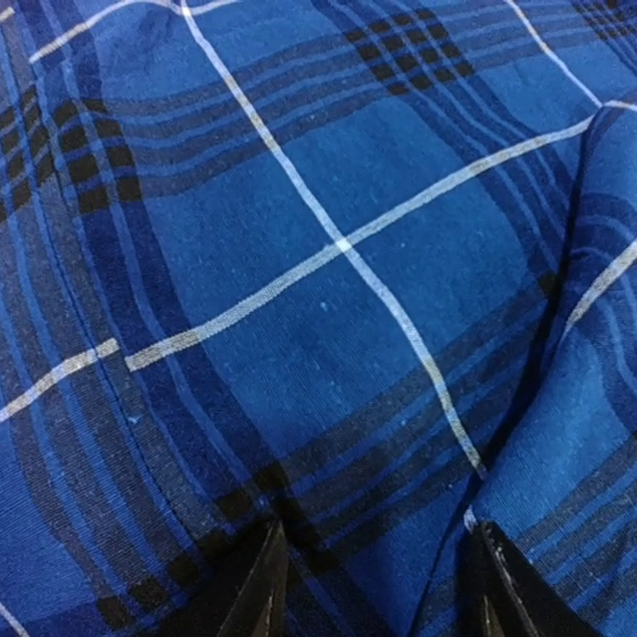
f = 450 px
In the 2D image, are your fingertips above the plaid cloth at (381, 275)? no
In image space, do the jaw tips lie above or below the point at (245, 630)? above
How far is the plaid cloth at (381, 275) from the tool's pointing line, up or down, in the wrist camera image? up 48 mm
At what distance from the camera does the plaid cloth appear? 111 mm
